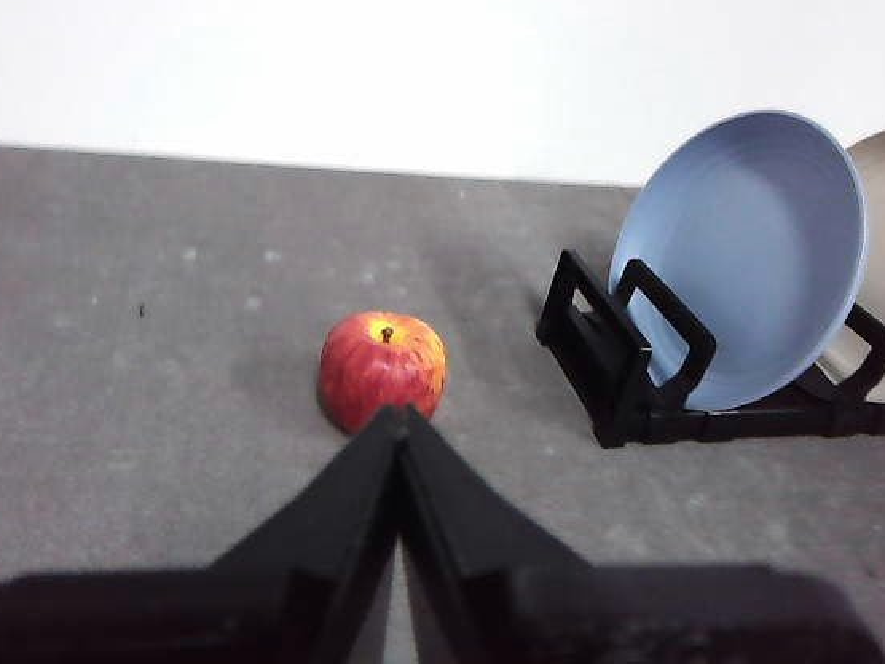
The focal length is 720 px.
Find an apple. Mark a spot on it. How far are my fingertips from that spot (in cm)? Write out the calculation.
Where the fingertips would meet: pixel (402, 456), depth ≈ 12.3 cm
Apple: pixel (385, 367), depth ≈ 39.8 cm
Forward = object depth - fingertip depth = 39.8 - 12.3 = 27.5 cm
Right of the fingertips ≈ -0.7 cm
Down from the fingertips ≈ 1.8 cm
Straight-line distance = √(forward² + right² + down²) = √(27.5² + (-0.7)² + 1.8²) = 27.6 cm
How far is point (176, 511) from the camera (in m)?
0.365
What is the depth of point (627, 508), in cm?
41.5
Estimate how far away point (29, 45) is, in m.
0.664
